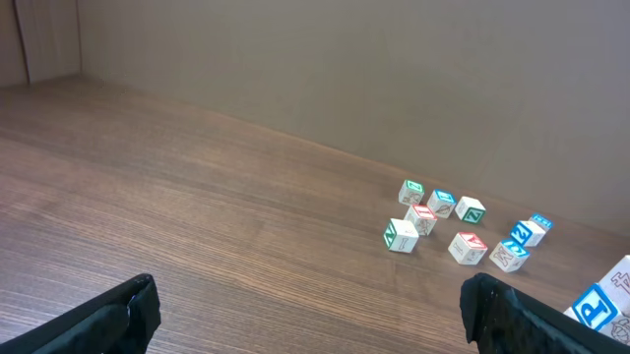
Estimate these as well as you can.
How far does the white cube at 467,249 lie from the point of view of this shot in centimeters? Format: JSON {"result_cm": 40.8}
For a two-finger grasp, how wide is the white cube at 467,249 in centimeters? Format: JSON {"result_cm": 4.1}
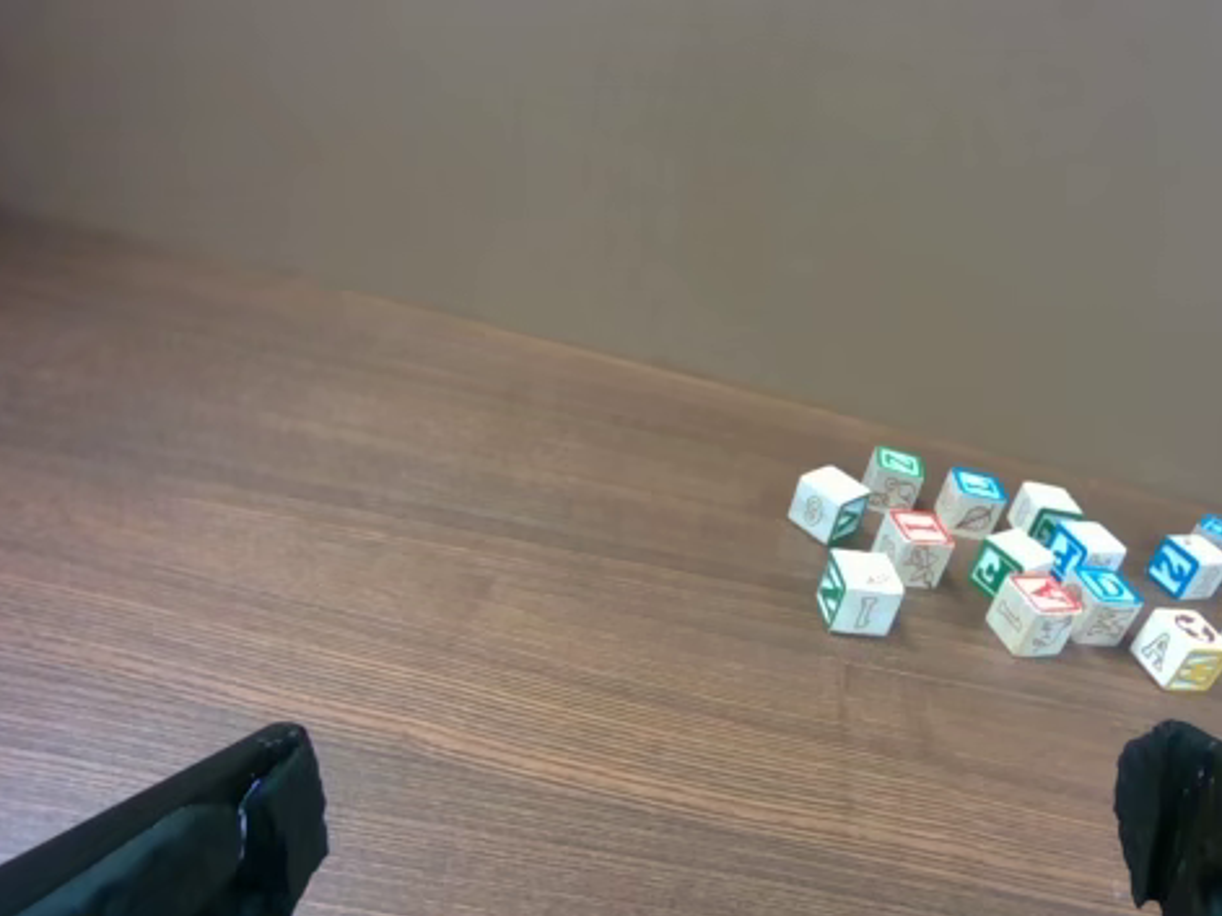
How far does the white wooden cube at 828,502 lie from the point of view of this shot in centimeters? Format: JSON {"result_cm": 46.3}
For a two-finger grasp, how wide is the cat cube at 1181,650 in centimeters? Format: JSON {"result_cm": 4.2}
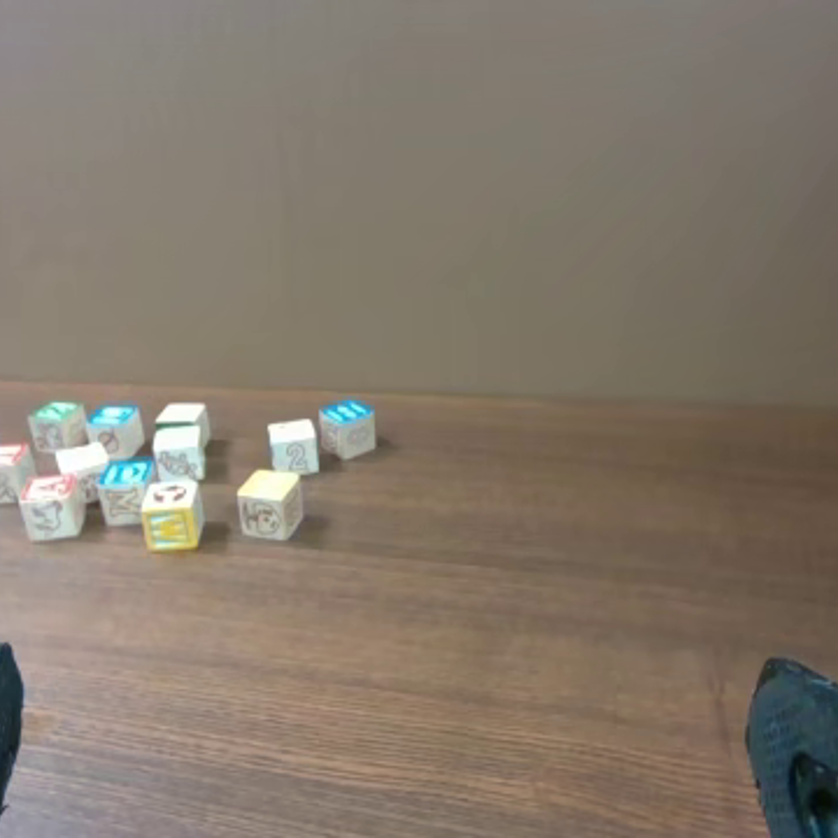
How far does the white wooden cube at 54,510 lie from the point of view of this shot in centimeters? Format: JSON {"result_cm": 46.3}
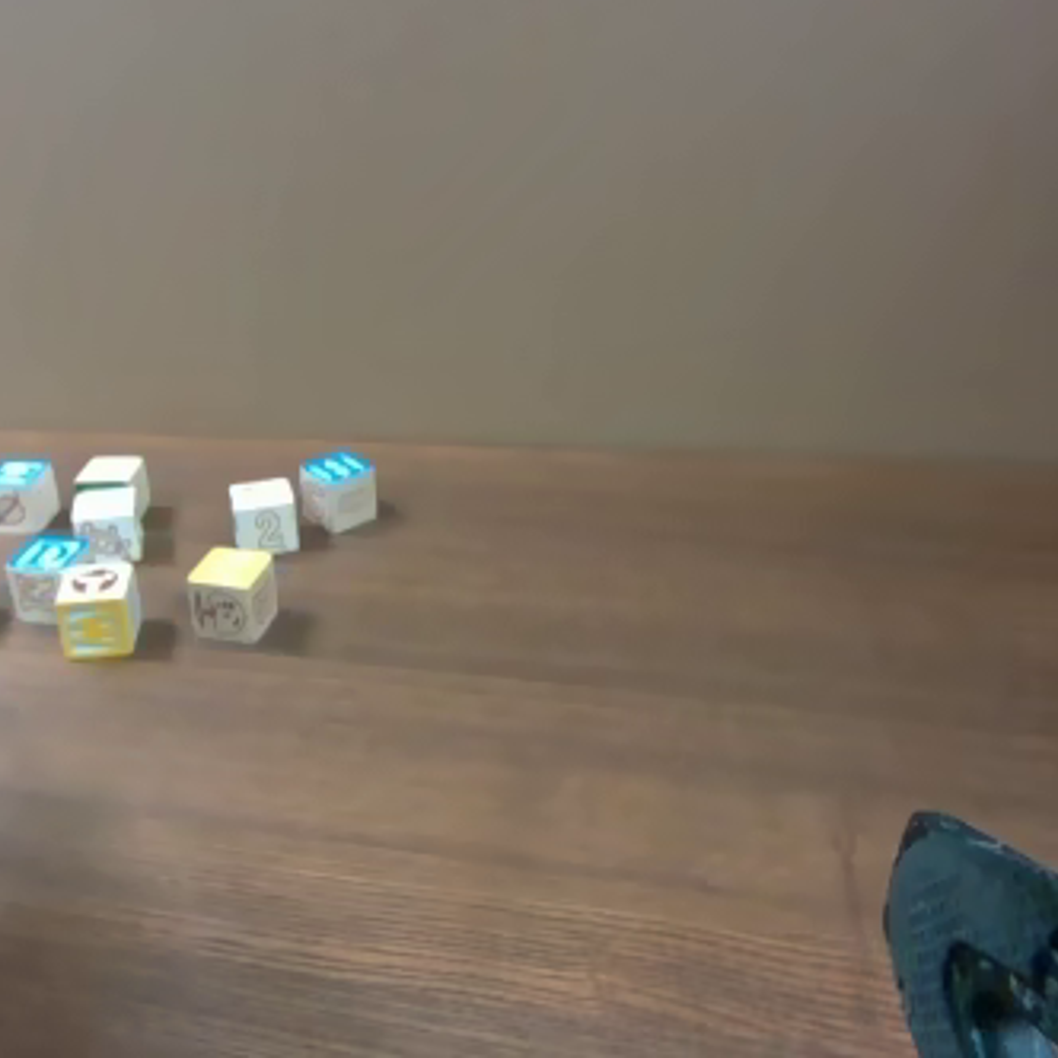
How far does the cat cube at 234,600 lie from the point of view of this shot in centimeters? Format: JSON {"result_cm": 44.8}
